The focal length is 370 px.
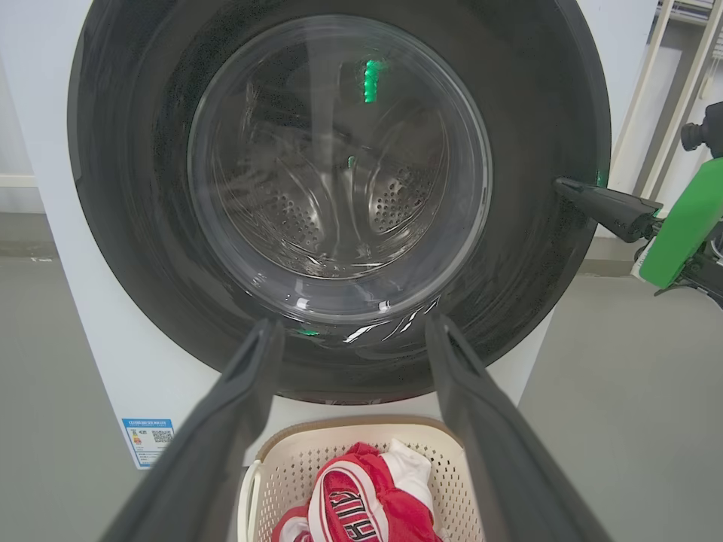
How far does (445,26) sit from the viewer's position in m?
0.330

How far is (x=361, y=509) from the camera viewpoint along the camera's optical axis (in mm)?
473

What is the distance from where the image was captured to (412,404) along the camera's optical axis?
521 millimetres

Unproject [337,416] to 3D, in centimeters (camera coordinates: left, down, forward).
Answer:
(3.5, 21.5, 53.0)

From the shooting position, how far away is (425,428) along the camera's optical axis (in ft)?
1.726

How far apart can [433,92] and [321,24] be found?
12.4 cm

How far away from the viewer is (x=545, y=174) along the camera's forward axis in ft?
1.219

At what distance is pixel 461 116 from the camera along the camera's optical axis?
38.1 cm

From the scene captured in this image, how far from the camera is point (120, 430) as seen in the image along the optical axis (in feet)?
1.934

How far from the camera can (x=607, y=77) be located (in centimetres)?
33.8

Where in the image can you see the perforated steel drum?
[307,218]

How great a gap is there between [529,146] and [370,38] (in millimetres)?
185

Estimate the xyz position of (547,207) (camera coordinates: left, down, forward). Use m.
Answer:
(-0.195, -0.067, 0.382)

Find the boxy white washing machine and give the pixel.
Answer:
(108, 375)
